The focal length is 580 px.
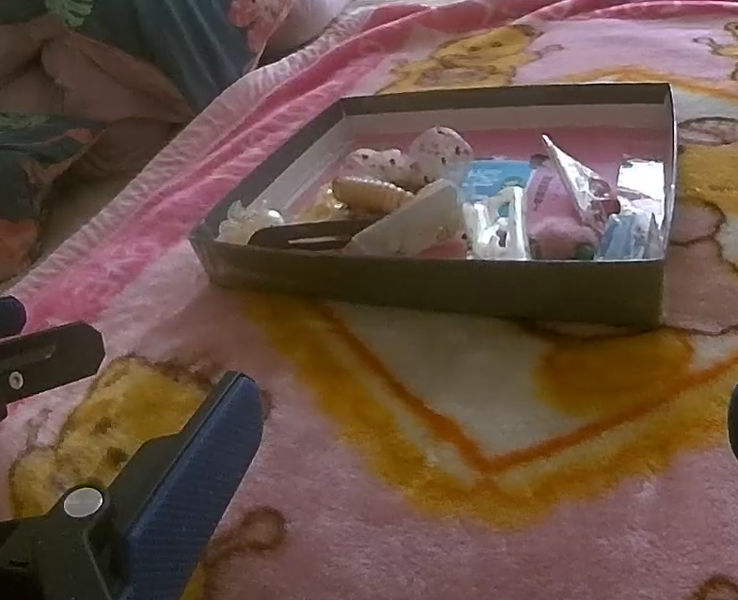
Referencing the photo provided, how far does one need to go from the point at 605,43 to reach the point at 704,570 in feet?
1.940

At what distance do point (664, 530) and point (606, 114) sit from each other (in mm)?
342

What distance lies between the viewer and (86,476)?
286 millimetres

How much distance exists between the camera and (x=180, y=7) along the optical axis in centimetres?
60.7

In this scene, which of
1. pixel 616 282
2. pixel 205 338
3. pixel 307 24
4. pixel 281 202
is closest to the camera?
pixel 616 282

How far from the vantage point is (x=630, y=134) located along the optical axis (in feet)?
1.303

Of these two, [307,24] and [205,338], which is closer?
[205,338]

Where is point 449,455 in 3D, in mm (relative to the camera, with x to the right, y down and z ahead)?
(32, 66, 237)

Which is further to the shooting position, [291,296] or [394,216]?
[291,296]

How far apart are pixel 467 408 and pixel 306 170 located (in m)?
0.299

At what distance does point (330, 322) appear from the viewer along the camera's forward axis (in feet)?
1.099

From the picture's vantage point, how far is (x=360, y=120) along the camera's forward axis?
0.525 metres

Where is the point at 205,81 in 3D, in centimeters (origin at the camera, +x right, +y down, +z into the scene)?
(-21.0, -25.5, 65.2)

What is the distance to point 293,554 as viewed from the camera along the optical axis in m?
0.219

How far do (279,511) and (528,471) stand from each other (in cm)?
10.6

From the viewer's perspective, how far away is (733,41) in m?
0.497

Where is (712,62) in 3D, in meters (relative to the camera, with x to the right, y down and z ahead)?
(0.340, -0.236, 0.469)

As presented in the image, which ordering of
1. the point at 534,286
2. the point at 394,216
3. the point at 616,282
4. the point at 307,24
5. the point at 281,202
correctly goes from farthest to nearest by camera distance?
the point at 307,24 → the point at 281,202 → the point at 394,216 → the point at 534,286 → the point at 616,282

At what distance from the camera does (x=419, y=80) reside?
62.0 centimetres

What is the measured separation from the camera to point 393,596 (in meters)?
0.195

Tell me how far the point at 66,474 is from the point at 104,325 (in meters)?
0.140

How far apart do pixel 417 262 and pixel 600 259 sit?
92mm

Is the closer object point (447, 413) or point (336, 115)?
point (447, 413)
